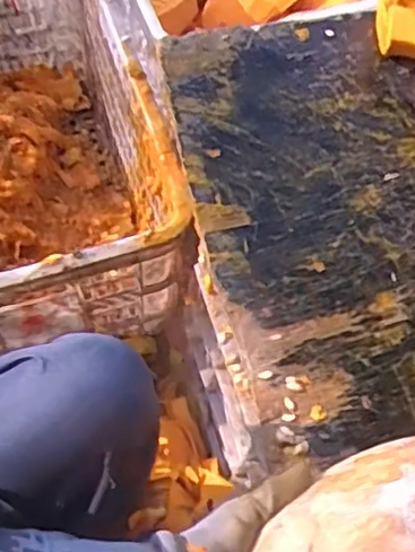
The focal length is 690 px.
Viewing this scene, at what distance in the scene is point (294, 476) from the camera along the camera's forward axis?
466 mm

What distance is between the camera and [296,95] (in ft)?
2.47

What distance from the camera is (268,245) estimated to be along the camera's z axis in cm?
67.0

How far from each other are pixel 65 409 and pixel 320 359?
0.907 feet

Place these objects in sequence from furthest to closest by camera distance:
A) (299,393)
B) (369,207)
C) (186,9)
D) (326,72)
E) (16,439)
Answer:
1. (186,9)
2. (326,72)
3. (369,207)
4. (299,393)
5. (16,439)

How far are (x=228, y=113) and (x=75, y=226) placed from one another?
335mm

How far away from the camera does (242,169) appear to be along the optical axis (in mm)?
711

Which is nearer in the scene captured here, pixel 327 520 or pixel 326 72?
pixel 327 520

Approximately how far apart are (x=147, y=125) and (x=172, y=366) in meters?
0.32

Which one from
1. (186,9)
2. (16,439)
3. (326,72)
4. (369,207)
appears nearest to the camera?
(16,439)

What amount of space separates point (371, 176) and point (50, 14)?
596mm

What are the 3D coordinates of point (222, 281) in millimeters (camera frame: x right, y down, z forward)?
(13, 6, 651)

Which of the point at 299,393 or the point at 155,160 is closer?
the point at 299,393

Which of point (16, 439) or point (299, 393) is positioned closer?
point (16, 439)

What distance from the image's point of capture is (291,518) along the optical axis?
0.44 metres

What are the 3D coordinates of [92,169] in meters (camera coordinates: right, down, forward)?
(-0.175, -0.160, 1.040)

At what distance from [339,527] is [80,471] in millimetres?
160

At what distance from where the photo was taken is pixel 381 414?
599mm

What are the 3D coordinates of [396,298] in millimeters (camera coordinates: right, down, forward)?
(173, 22, 654)

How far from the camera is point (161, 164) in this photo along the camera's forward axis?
0.72 m

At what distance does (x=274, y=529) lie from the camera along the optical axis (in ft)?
1.44

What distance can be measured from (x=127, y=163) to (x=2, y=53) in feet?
1.08

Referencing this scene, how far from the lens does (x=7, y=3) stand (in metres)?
1.01
